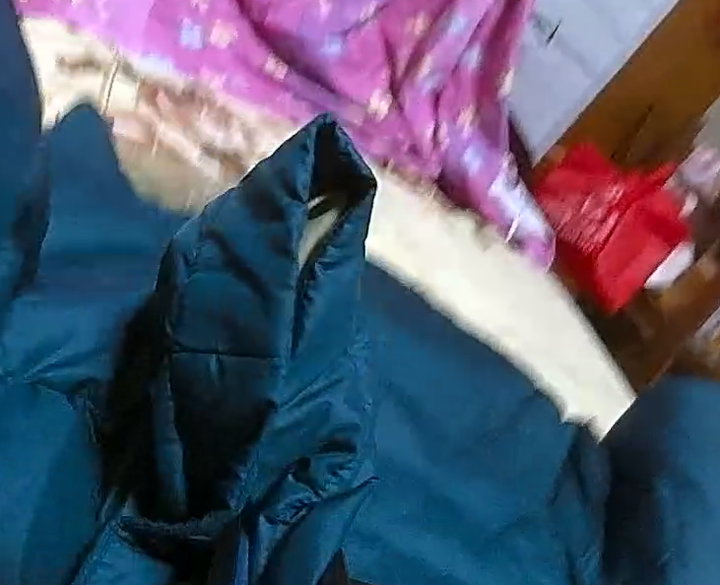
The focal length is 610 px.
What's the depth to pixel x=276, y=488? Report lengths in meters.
around 0.097m

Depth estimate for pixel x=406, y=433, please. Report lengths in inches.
around 11.8in

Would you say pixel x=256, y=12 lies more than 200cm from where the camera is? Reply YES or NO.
NO

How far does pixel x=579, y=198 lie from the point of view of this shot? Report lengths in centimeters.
around 132.3cm

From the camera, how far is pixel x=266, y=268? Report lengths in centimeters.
around 10.2cm

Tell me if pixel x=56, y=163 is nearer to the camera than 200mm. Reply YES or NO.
NO

